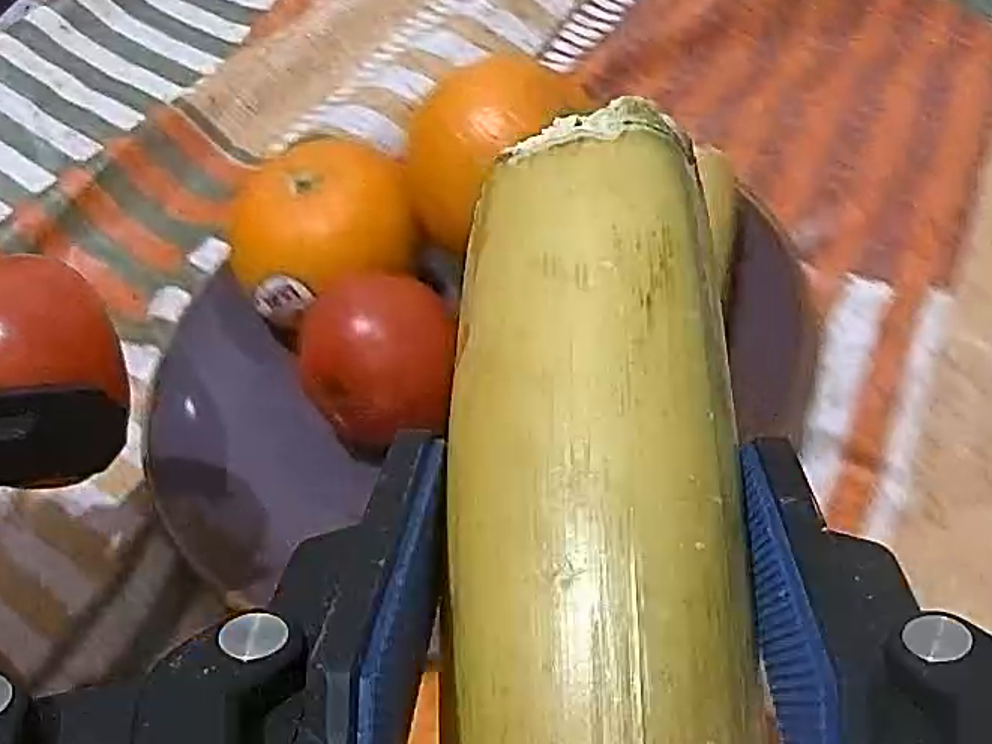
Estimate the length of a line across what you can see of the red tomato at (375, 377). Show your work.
Real size: about 4.5 cm
Endpoints: (375, 273), (375, 447)
Size in pixels = 447 - 273 = 174 px
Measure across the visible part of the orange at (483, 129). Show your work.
Real size: about 5.5 cm
Endpoints: (414, 209), (539, 65)
Size in pixels = sqrt((539 - 414)^2 + (209 - 65)^2) = 191 px
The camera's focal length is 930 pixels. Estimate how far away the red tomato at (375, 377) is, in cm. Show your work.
Distance = focal length * real size / size in pixels = 930 * 4.5 / 174 = 24.1 cm
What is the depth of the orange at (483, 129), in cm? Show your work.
Distance = focal length * real size / size in pixels = 930 * 5.5 / 191 = 26.8 cm
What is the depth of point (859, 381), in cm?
22.8
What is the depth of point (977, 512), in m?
0.208
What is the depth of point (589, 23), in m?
0.382
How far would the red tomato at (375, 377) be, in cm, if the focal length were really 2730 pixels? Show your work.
Distance = focal length * real size / size in pixels = 2730 * 4.5 / 174 = 70.6 cm
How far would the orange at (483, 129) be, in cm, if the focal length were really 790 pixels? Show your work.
Distance = focal length * real size / size in pixels = 790 * 5.5 / 191 = 22.7 cm
